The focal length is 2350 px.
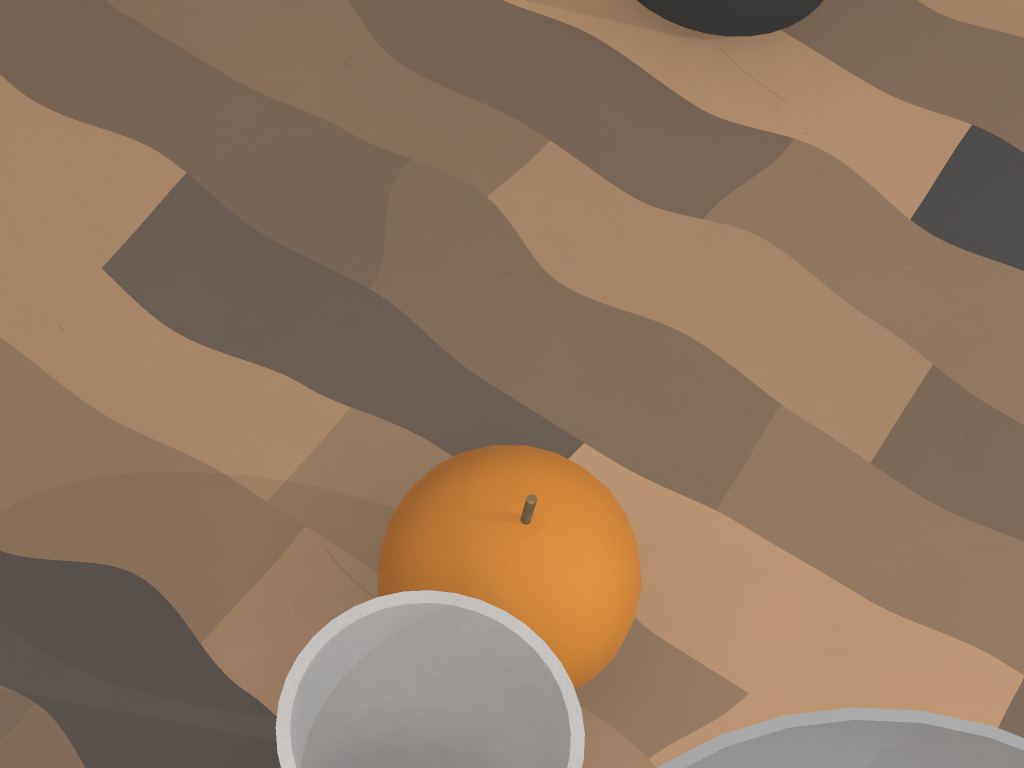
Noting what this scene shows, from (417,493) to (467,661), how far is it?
0.166 feet

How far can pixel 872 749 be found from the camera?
0.535 metres

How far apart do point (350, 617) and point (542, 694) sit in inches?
1.78

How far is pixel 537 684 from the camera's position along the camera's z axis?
51.1 centimetres

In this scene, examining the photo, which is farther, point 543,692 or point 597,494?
point 597,494

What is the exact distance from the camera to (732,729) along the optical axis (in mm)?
587

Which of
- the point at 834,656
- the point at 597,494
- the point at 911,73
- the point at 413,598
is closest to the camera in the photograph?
the point at 413,598

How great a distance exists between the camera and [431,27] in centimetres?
68.9

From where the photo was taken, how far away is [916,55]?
0.709 meters

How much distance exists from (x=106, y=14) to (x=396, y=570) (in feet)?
0.707

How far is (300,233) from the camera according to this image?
64.6 cm

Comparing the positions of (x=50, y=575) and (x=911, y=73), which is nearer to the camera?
(x=50, y=575)

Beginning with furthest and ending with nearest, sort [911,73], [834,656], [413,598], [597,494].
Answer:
[911,73] → [834,656] → [597,494] → [413,598]

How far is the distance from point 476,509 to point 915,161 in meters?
0.213

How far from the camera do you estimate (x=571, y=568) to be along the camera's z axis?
21.29 inches

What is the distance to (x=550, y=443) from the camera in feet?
2.042

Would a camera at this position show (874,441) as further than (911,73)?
No

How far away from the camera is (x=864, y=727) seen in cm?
52.7

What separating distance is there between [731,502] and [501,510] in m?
0.098

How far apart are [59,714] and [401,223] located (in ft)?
0.560

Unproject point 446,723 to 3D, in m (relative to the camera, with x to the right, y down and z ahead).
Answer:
(-0.015, 0.079, 0.546)

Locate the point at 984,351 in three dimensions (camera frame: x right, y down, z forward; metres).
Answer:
(0.132, -0.009, 0.656)

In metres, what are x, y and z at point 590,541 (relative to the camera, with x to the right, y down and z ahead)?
(0.018, 0.037, 0.546)
